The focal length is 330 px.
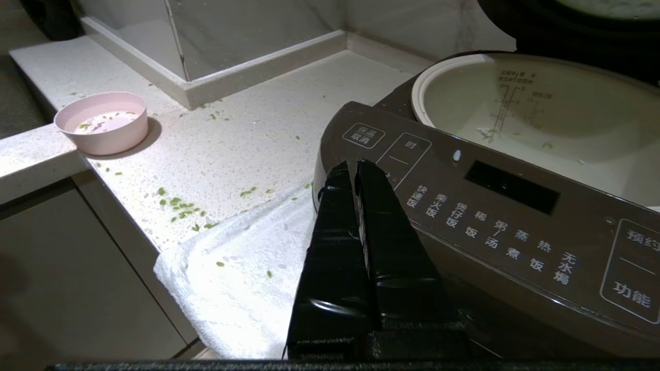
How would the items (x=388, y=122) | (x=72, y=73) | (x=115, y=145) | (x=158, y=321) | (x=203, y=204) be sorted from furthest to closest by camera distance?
(x=158, y=321), (x=72, y=73), (x=115, y=145), (x=203, y=204), (x=388, y=122)

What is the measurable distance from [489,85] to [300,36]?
458mm

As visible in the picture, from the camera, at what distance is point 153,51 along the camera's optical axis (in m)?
0.599

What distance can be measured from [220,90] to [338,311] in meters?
0.605

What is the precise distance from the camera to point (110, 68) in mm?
682

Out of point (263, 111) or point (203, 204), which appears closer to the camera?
point (203, 204)

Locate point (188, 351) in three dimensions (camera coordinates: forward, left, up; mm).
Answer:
(1035, 441, -513)

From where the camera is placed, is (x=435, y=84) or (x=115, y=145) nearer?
(x=435, y=84)

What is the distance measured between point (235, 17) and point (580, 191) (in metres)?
0.585

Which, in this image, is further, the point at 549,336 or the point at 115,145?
the point at 115,145

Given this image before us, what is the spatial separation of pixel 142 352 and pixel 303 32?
0.902 m

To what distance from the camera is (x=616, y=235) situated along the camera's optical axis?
147 mm

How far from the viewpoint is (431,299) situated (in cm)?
7.5

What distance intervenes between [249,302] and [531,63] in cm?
38.9

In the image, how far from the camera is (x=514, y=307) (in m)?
0.138

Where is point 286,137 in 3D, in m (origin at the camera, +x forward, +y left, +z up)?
(0.532, 0.069, 0.079)

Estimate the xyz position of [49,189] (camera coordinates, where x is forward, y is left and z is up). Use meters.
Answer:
(0.509, 0.432, -0.003)

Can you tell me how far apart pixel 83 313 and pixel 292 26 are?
0.728 m

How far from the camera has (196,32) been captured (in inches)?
21.14

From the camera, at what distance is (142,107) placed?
0.520m

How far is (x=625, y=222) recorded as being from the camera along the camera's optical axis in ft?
0.497

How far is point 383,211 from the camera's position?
10.3 centimetres

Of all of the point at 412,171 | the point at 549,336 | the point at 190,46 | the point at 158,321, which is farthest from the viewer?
the point at 158,321
